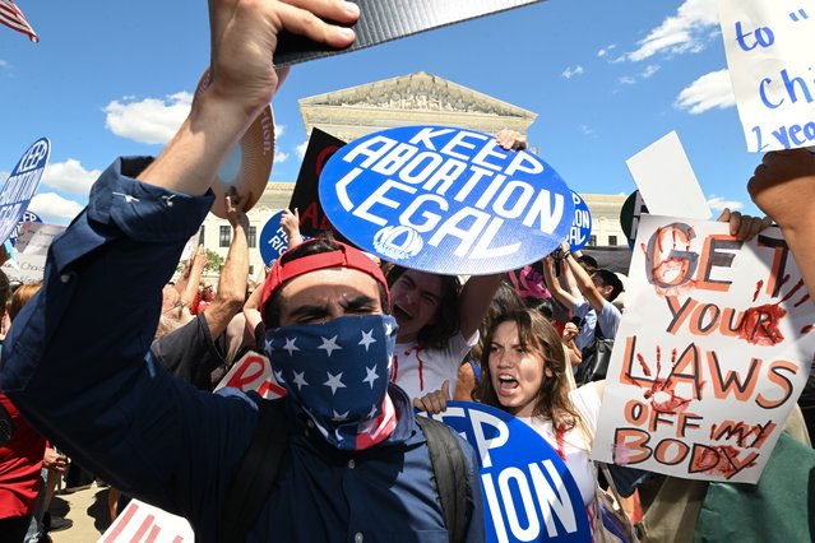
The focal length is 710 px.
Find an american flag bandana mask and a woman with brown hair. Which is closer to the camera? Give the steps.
American flag bandana mask: at (339, 375), depth ≈ 115.7 cm
Woman with brown hair: at (540, 389), depth ≈ 177.5 cm
Compare the depths: 115.7 < 177.5
Closer: american flag bandana mask
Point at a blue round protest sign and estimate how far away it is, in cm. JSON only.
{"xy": [447, 200], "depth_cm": 152.1}
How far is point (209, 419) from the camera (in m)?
1.099
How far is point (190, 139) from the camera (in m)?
0.914
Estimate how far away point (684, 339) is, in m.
1.327
